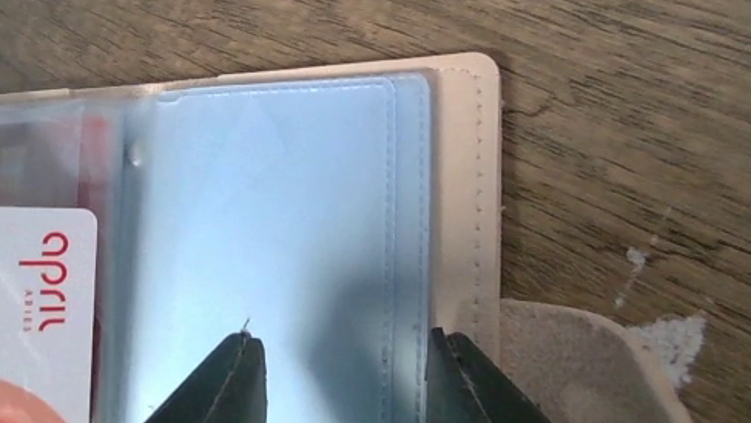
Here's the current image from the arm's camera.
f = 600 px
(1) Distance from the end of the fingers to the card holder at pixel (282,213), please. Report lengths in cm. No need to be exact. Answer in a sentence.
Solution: It measures 3 cm.
